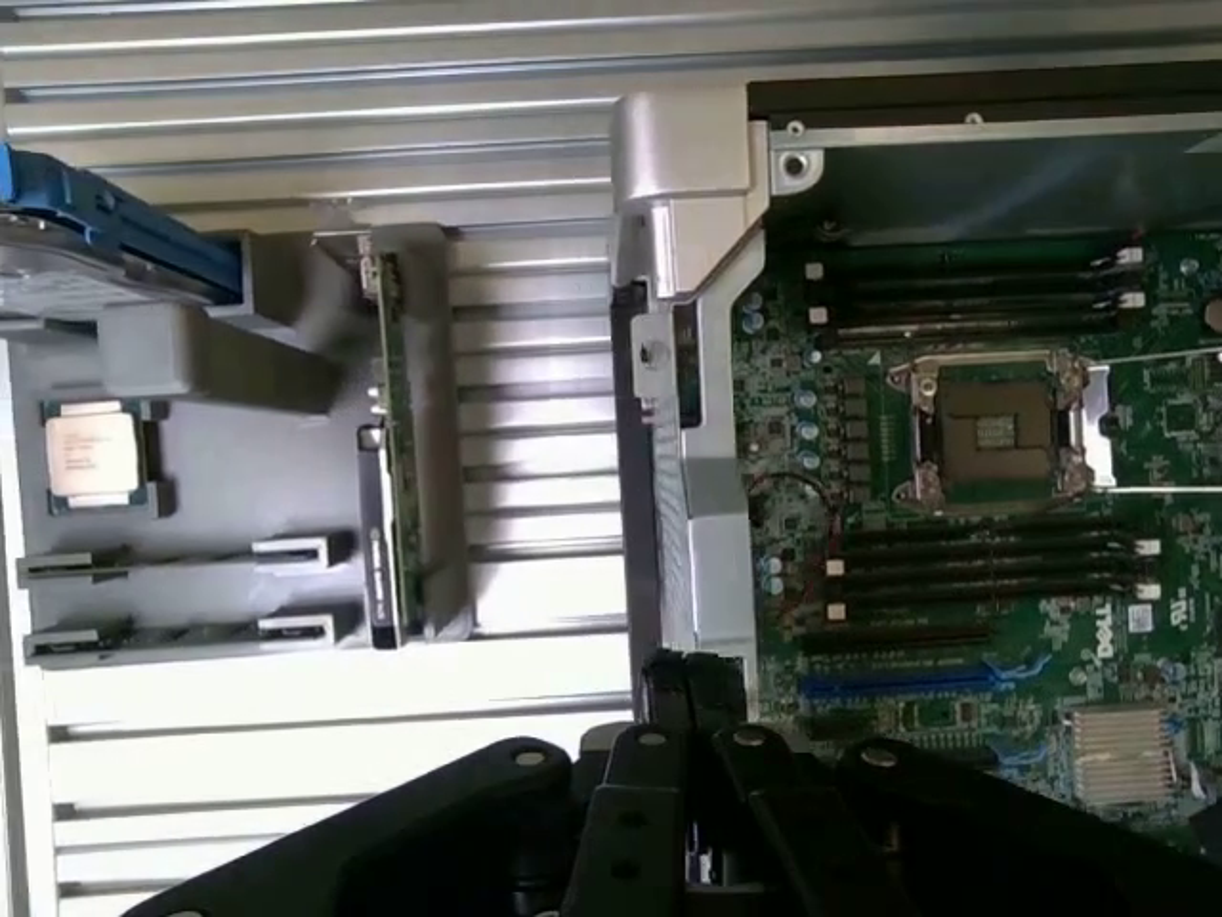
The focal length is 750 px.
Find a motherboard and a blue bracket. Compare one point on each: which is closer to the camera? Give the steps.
Motherboard: at (978, 421), depth ≈ 35.5 cm
Blue bracket: at (117, 224), depth ≈ 24.5 cm
Depths: 24.5 < 35.5
Answer: blue bracket
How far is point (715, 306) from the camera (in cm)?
22.1
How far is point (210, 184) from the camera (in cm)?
36.8
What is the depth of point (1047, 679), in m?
0.359
